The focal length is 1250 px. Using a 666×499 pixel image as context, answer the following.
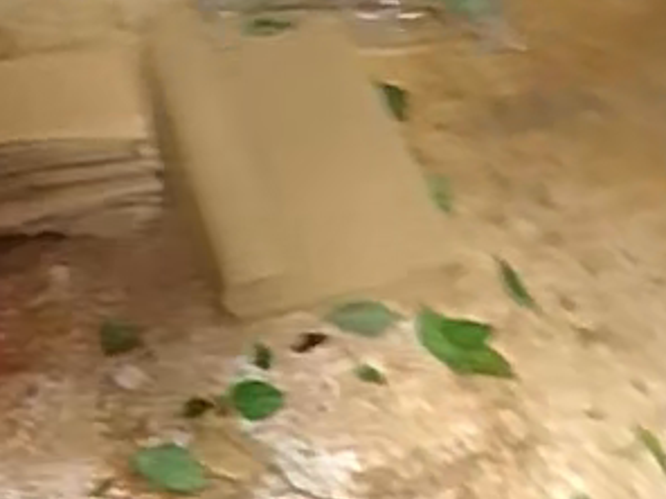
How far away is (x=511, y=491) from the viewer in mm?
714

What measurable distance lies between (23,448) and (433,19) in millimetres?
428

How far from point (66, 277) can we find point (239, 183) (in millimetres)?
216

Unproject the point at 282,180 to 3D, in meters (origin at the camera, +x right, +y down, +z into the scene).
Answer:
(-0.037, -0.050, 0.923)

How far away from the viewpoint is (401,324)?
0.76 m

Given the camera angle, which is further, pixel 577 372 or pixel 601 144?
pixel 601 144

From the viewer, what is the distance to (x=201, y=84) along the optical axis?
90.2 centimetres

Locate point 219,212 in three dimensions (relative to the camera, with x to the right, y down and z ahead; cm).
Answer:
(-8.4, -2.7, 93.5)

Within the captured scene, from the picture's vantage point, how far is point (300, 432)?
0.71m

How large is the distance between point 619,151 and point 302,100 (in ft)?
0.71

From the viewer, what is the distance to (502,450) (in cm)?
72.7

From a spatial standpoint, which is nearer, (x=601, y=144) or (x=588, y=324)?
(x=588, y=324)

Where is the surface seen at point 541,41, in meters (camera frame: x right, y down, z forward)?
(0.147, -0.149, 0.918)

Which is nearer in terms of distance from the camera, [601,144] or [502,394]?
[502,394]

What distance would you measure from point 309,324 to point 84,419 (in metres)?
0.14

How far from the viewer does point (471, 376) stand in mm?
747

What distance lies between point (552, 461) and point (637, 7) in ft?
1.25

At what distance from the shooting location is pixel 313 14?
875mm

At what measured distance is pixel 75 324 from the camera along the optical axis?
2.366 ft

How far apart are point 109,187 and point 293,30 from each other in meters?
0.21

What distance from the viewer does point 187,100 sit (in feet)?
2.98
